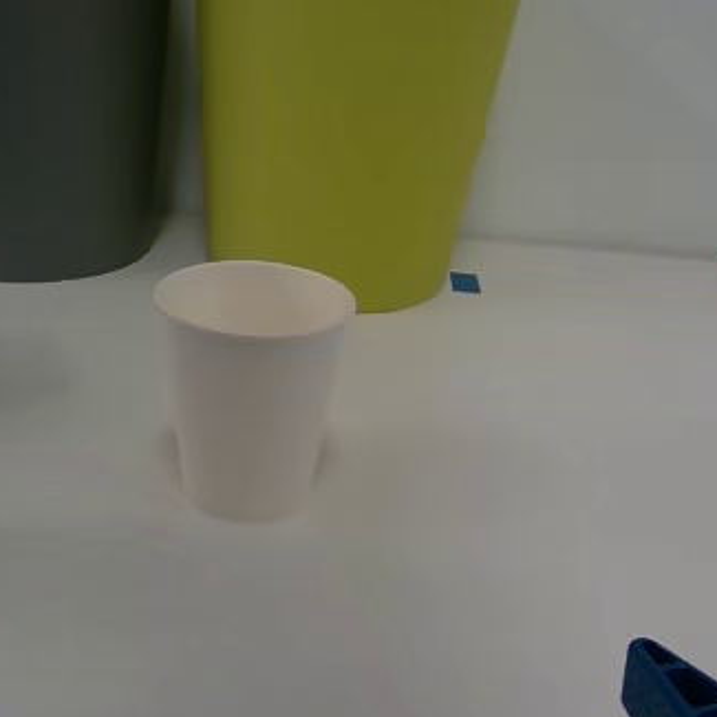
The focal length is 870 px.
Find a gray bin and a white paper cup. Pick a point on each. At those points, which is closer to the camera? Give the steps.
Gray bin: at (12, 47), depth ≈ 45.4 cm
White paper cup: at (252, 369), depth ≈ 28.6 cm
Depths: 28.6 < 45.4
Answer: white paper cup
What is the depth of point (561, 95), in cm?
62.1
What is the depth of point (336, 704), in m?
0.26
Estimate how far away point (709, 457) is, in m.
0.41
